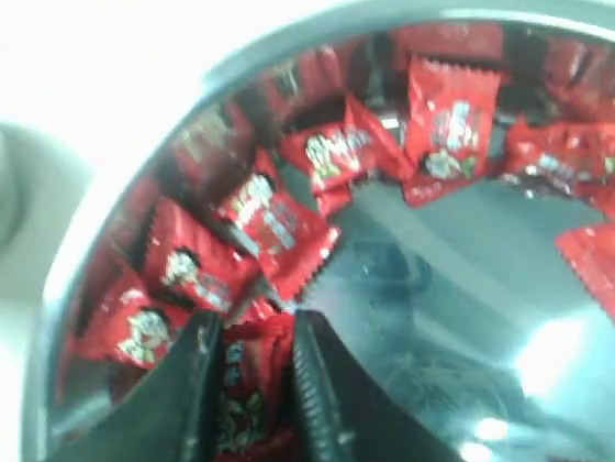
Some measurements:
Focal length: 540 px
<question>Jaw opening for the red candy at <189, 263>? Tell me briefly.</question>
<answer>About 2.3 cm.</answer>
